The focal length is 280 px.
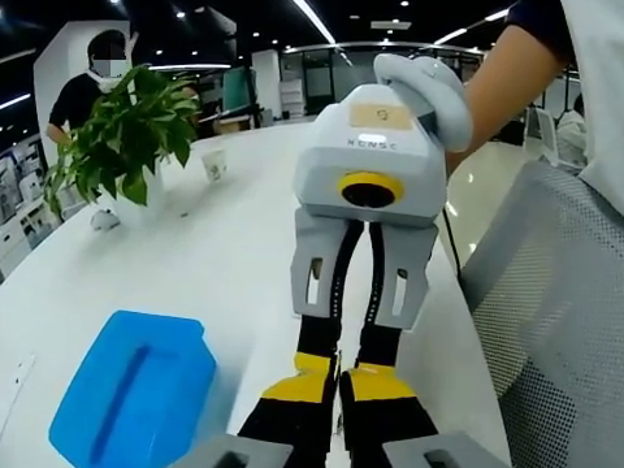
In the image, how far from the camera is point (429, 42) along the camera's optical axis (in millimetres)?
4587

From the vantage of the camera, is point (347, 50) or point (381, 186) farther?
point (347, 50)

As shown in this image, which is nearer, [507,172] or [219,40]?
[219,40]

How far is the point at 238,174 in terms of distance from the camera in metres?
0.75

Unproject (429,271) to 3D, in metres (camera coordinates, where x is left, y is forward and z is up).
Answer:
(-0.140, 0.305, -0.044)

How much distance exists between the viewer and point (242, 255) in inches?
15.23

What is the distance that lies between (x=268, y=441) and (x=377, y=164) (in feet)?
0.32

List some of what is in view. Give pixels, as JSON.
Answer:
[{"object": "grey mesh chair", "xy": [603, 362]}]

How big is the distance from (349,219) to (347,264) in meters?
0.03

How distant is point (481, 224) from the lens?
1.79 meters

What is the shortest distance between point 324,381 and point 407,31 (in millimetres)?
6535

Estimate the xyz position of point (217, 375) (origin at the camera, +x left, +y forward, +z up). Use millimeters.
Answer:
(89, 218, -127)

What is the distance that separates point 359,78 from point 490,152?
3.44 metres

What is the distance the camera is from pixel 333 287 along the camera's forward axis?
0.15 meters

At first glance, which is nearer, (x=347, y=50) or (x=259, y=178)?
(x=259, y=178)

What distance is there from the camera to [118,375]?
0.665 ft

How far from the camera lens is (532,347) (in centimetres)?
16.8

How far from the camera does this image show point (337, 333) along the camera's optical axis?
0.15 meters
